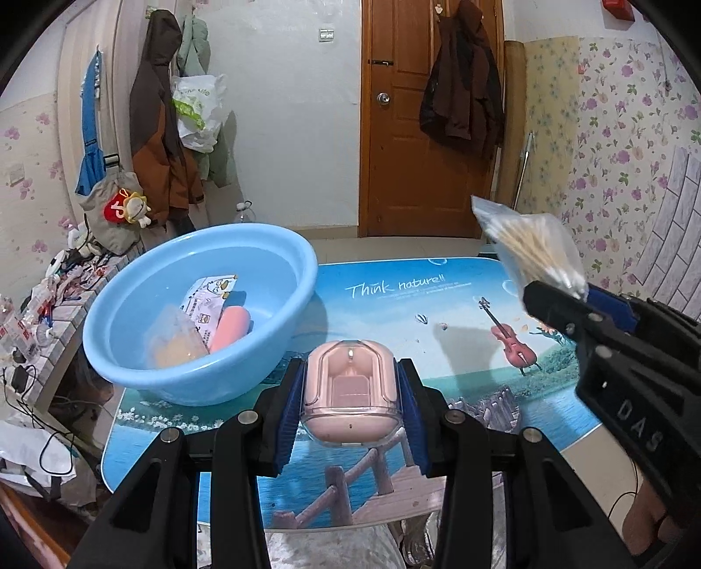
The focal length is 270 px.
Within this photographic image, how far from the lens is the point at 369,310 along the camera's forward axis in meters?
0.343

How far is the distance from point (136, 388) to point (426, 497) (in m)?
0.224

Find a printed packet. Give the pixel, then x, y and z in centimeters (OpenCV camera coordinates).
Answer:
(210,302), at (-16.3, 0.7, 28.7)

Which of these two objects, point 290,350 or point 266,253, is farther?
point 266,253

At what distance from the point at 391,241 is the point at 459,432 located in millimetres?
1721

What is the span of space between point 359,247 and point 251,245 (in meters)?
1.372

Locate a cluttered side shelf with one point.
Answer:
(57, 289)

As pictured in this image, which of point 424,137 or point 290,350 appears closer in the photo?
point 290,350

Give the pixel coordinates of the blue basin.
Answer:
[132,368]

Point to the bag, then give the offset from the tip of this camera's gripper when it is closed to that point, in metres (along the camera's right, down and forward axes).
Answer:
(535, 245), offset (0.109, -0.064, -0.002)

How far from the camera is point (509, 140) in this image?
4.081ft

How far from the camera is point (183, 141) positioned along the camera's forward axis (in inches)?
31.35

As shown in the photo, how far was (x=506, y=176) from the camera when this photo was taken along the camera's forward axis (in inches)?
54.36

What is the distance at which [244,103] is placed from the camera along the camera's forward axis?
1.161 metres

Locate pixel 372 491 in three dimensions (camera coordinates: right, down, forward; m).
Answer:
(0.017, 0.149, 0.166)

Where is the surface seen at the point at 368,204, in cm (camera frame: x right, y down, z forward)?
(11.5, -57.9, 163.0)

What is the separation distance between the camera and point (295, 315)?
19.1 cm

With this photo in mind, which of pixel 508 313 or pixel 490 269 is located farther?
pixel 490 269

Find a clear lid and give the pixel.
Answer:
(351, 390)

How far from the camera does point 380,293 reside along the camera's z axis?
37.3 cm

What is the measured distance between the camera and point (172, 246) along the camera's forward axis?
1.004 ft

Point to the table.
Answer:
(438, 307)

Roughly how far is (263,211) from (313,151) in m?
0.501
